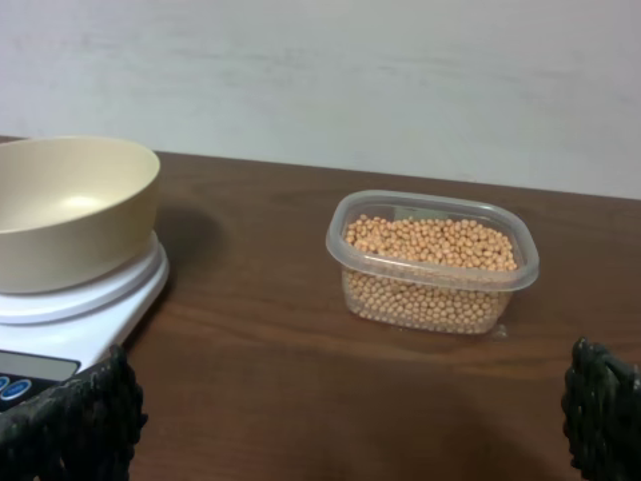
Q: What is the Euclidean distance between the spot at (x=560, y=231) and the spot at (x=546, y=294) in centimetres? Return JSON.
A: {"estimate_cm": 13.4}
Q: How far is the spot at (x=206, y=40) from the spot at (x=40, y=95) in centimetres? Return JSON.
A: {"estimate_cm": 26.5}
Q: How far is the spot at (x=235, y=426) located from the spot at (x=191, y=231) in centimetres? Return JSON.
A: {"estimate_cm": 25.0}
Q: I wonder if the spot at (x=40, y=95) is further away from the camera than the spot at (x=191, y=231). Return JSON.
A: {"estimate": true}
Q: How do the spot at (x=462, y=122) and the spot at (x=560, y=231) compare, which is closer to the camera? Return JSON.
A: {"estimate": "spot at (x=560, y=231)"}
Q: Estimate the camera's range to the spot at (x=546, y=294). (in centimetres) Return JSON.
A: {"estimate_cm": 38.6}
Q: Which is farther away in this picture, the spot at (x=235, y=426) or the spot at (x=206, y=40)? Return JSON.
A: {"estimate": "spot at (x=206, y=40)"}
